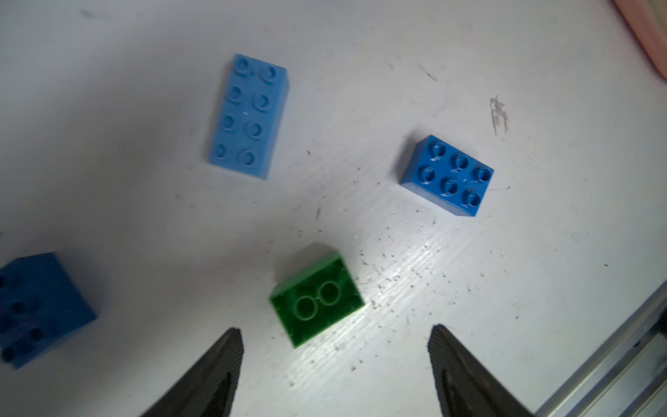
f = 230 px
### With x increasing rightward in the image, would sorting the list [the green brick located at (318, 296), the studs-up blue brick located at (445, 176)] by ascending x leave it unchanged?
yes

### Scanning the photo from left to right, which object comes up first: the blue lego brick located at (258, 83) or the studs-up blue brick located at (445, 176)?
the blue lego brick

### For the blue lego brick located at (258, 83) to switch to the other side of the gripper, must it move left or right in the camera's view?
right

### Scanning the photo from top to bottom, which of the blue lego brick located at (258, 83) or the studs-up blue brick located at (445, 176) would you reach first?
the blue lego brick

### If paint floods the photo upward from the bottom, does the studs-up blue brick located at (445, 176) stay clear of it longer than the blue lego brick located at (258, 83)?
no

